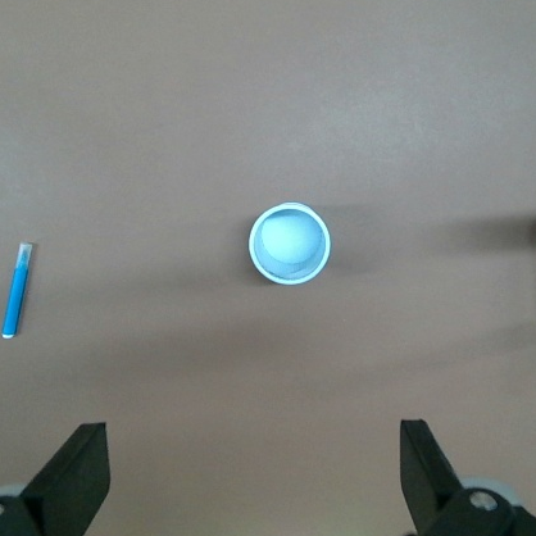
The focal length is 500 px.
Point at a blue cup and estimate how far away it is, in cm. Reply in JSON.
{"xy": [289, 244], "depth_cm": 63.9}
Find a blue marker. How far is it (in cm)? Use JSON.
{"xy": [23, 257], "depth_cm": 65.5}
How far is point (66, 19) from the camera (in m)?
0.618
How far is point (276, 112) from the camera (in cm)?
62.8
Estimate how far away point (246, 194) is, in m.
0.642
